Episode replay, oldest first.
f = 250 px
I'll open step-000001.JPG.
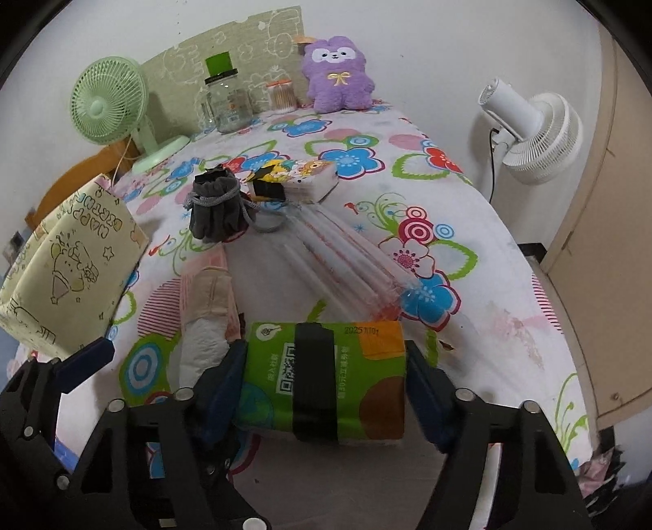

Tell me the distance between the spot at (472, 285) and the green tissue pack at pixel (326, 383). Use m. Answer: The segment joining the spot at (472, 285) and the green tissue pack at pixel (326, 383) has a length of 0.110 m.
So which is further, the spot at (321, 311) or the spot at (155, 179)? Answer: For the spot at (321, 311) versus the spot at (155, 179), the deeper object is the spot at (155, 179).
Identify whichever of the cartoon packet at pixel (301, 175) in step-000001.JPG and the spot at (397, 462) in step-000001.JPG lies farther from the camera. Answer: Given the cartoon packet at pixel (301, 175) in step-000001.JPG and the spot at (397, 462) in step-000001.JPG, the farther one from the lens is the cartoon packet at pixel (301, 175) in step-000001.JPG.
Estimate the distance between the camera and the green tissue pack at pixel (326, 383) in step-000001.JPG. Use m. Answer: The distance from the camera to the green tissue pack at pixel (326, 383) in step-000001.JPG is 0.095 m.
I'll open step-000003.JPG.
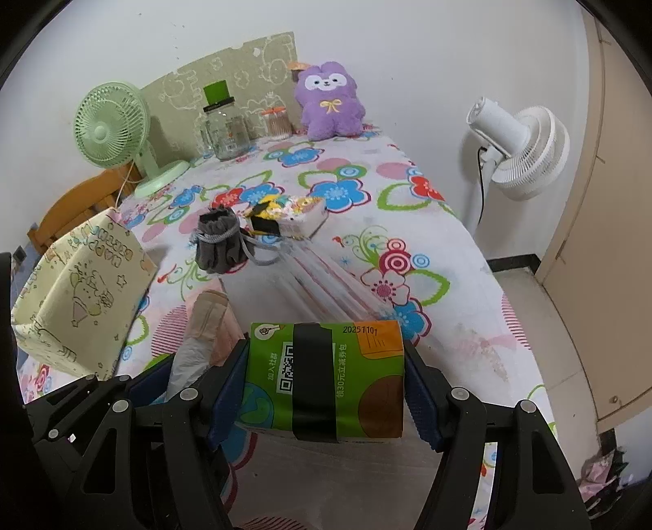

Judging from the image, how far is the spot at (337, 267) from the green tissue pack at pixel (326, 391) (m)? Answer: In the real scene, the spot at (337, 267) and the green tissue pack at pixel (326, 391) are separated by 0.126 m, point to point.
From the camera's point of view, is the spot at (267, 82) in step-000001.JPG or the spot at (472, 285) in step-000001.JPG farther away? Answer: From the camera's viewpoint, the farther of the spot at (472, 285) in step-000001.JPG and the spot at (267, 82) in step-000001.JPG is the spot at (267, 82) in step-000001.JPG.
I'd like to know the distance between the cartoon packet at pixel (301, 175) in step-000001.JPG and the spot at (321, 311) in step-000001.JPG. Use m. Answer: The real-world distance between the cartoon packet at pixel (301, 175) in step-000001.JPG and the spot at (321, 311) in step-000001.JPG is approximately 0.123 m.
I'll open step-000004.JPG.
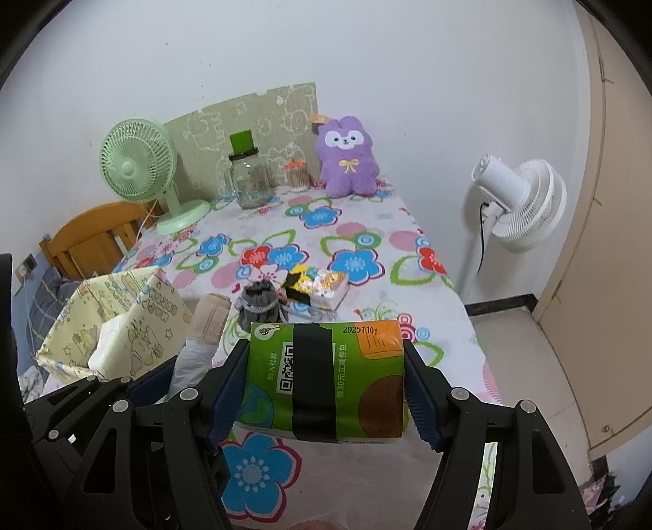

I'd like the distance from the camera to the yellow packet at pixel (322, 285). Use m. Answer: The distance from the camera to the yellow packet at pixel (322, 285) is 0.296 m.
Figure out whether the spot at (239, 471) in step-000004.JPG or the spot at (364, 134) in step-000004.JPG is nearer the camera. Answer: Depth-wise, of the spot at (364, 134) in step-000004.JPG and the spot at (239, 471) in step-000004.JPG, the nearer is the spot at (239, 471) in step-000004.JPG.
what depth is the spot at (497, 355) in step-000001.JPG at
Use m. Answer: The camera is separated from the spot at (497, 355) in step-000001.JPG by 0.109 m.
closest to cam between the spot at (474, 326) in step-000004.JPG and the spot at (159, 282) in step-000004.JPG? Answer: Depth-wise, of the spot at (474, 326) in step-000004.JPG and the spot at (159, 282) in step-000004.JPG, the nearer is the spot at (159, 282) in step-000004.JPG.
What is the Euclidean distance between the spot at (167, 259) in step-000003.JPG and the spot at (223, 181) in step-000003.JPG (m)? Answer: The Euclidean distance from the spot at (167, 259) in step-000003.JPG to the spot at (223, 181) in step-000003.JPG measures 0.198 m.
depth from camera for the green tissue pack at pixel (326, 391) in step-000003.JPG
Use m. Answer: The distance between the lens and the green tissue pack at pixel (326, 391) in step-000003.JPG is 0.093 m.
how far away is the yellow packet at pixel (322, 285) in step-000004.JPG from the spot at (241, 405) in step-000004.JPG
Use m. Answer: The segment joining the spot at (241, 405) in step-000004.JPG and the yellow packet at pixel (322, 285) in step-000004.JPG has a length of 0.210 m.
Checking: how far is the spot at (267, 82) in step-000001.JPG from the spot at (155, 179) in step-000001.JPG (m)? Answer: The distance from the spot at (267, 82) in step-000001.JPG to the spot at (155, 179) in step-000001.JPG is 0.363 m.
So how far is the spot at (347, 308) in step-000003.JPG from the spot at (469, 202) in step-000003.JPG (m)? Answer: The spot at (469, 202) in step-000003.JPG lies at a distance from the spot at (347, 308) in step-000003.JPG of about 0.815 m.
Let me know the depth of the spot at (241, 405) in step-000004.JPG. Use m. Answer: The spot at (241, 405) in step-000004.JPG is at a depth of 0.094 m.
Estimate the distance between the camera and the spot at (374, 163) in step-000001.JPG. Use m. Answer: The picture puts the spot at (374, 163) in step-000001.JPG at a depth of 0.249 m.
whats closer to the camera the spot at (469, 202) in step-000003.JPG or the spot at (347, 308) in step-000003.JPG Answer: Weighing the spot at (469, 202) in step-000003.JPG against the spot at (347, 308) in step-000003.JPG for camera distance, the nearer is the spot at (347, 308) in step-000003.JPG.
